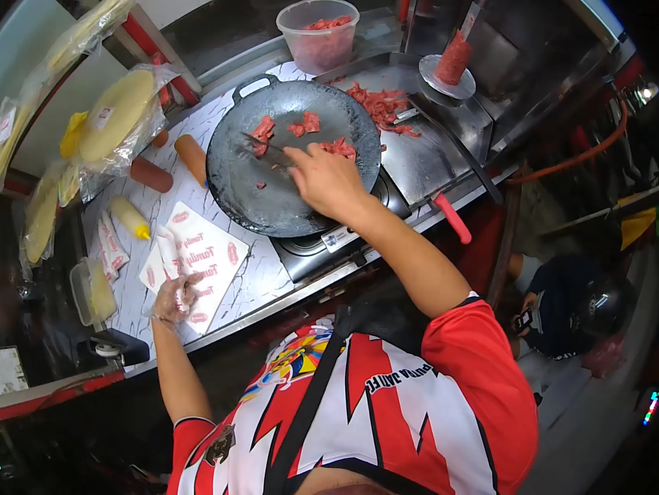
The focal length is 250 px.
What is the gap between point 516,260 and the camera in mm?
1067

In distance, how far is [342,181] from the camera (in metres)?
0.338

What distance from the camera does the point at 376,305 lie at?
0.487 meters

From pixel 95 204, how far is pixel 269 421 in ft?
3.015

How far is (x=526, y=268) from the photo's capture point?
1.060 meters

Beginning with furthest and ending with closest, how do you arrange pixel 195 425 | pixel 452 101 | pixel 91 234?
pixel 91 234 > pixel 452 101 > pixel 195 425

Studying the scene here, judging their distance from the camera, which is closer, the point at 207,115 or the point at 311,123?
the point at 311,123

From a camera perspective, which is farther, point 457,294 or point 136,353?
point 136,353

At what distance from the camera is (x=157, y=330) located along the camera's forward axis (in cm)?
44.9

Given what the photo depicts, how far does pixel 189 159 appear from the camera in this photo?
56.3 centimetres

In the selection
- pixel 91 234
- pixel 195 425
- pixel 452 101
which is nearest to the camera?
pixel 195 425

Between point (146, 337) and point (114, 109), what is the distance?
1.947 feet

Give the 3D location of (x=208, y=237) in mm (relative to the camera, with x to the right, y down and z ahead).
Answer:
(-293, -25, 563)

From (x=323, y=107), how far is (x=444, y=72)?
275 millimetres

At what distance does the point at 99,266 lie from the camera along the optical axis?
0.560 metres

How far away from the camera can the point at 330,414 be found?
0.749ft

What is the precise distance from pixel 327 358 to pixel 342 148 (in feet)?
1.174

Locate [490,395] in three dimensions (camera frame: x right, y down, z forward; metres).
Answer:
(0.161, 0.139, 0.177)

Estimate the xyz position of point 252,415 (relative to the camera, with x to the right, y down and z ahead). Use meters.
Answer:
(-0.089, 0.207, 0.250)

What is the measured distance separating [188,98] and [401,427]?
0.875 m

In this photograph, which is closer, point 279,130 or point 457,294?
point 457,294

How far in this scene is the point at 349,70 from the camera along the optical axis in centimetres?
56.6

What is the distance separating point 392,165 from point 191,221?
19.77 inches
